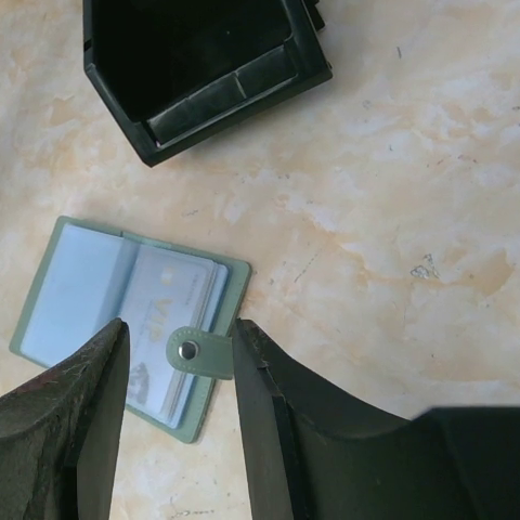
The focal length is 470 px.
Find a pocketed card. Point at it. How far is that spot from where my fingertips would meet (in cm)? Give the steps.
Where the fingertips would meet: pixel (182, 328), depth ≈ 14.9 cm
Pocketed card: pixel (170, 282), depth ≈ 27.8 cm
Ahead = object depth - fingertip depth = 27.8 - 14.9 = 12.9 cm
Right of the fingertips ≈ -1.1 cm
Down from the fingertips ≈ -0.9 cm
Straight-line distance = sqrt(ahead^2 + right^2 + down^2) = sqrt(12.9^2 + (-1.1)^2 + (-0.9)^2) = 13.0 cm
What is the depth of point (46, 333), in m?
0.313
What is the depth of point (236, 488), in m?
0.235
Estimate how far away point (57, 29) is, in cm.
44.9
